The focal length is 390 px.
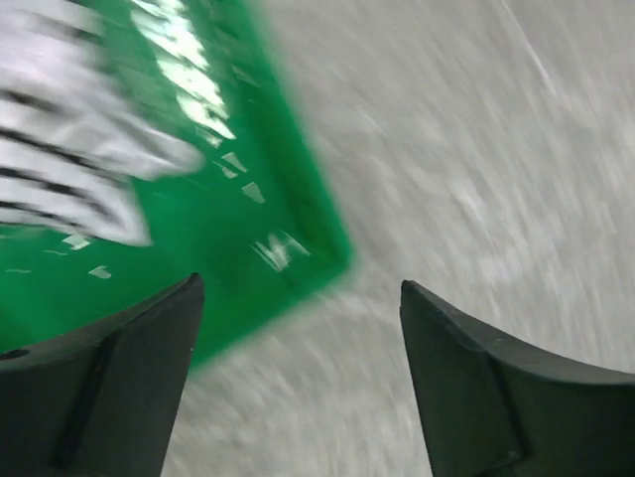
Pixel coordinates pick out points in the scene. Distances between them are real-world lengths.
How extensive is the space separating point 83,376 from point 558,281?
0.55 meters

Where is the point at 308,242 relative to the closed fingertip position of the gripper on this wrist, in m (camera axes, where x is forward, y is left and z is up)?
(0.164, 0.001, 0.016)

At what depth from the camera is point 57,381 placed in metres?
0.07

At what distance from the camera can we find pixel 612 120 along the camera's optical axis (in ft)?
1.49

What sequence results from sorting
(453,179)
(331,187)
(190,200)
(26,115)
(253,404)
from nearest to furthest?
(26,115) < (190,200) < (331,187) < (253,404) < (453,179)

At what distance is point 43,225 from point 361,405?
331mm

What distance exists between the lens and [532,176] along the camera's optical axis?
1.389ft

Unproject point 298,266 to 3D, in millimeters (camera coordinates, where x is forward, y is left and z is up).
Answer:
(314, 14, -21)

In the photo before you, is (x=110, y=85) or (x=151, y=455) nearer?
(x=151, y=455)

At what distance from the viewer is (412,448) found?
0.46 m

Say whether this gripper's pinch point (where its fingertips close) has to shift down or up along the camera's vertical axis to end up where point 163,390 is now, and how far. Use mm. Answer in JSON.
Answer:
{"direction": "down", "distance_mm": 26}

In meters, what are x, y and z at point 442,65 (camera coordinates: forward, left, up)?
(0.344, -0.112, 0.157)

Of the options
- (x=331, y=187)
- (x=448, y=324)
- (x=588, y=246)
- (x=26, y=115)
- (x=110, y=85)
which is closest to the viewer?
(x=448, y=324)

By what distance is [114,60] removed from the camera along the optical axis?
0.24m

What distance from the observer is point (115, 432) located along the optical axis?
87mm

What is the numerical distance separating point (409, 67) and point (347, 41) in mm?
62

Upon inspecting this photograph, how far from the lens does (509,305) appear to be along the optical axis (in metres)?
0.46

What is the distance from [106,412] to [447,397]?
8.0 cm

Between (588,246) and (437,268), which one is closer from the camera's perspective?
(437,268)

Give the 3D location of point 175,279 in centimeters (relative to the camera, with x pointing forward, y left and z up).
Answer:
(29.3, 10.7, -2.9)

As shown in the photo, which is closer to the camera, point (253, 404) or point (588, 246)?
point (253, 404)

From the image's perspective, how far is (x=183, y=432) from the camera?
333 millimetres

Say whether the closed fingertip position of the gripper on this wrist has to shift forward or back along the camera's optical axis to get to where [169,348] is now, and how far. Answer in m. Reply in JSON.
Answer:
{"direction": "back", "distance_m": 0.033}

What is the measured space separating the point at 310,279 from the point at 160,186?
0.13m

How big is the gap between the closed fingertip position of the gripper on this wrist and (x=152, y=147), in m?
0.17

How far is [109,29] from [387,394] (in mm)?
404

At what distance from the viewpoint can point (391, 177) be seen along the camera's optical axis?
1.153 feet
